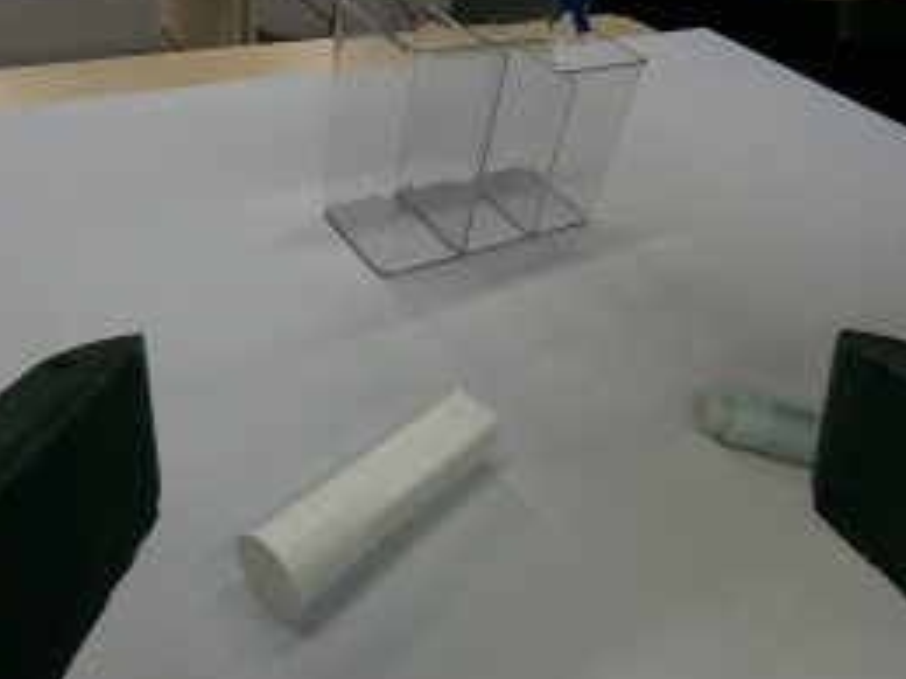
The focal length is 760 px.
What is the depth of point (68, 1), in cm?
222.3
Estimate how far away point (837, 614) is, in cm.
23.2
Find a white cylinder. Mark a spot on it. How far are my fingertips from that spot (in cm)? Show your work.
Where the fingertips would meet: pixel (491, 362), depth ≈ 11.4 cm
White cylinder: pixel (376, 498), depth ≈ 21.6 cm
Forward = object depth − fingertip depth = 21.6 − 11.4 = 10.2 cm
Right of the fingertips ≈ -2.4 cm
Down from the fingertips ≈ 4.5 cm
Straight-line distance = √(forward² + right² + down²) = √(10.2² + (-2.4)² + 4.5²) = 11.4 cm
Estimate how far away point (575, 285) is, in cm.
34.7
